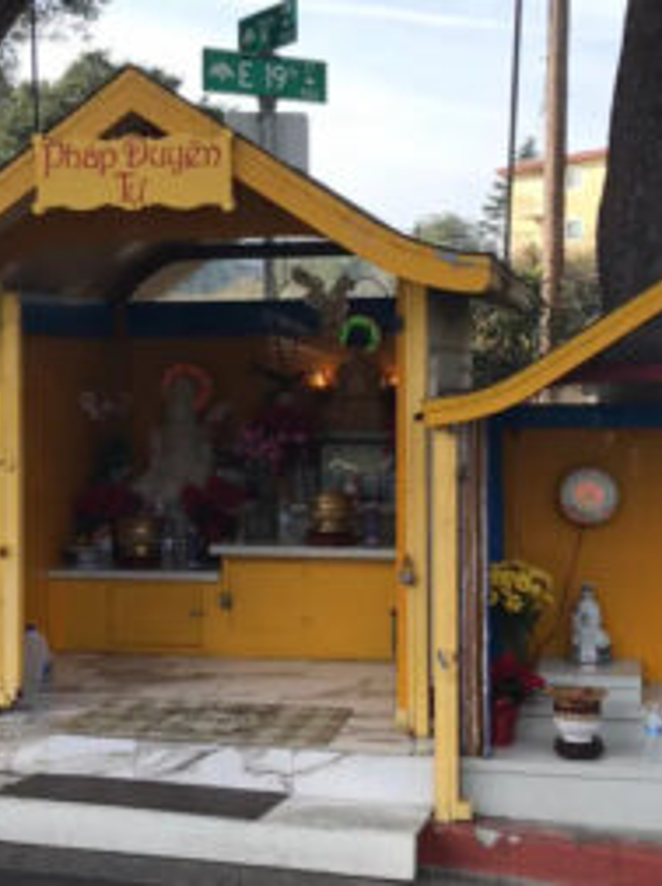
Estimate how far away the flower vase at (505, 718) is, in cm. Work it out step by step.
Edges: (505, 697), (501, 747)
Real size ~ 29.3 cm
Size in pixels = sqrt((505 - 501)**2 + (747 - 697)**2) = 50 px
Focal length ~ 1580 px
Distance from the camera = focal length * real size / size in pixels = 1580 * 29.3 / 50 = 925.9 cm
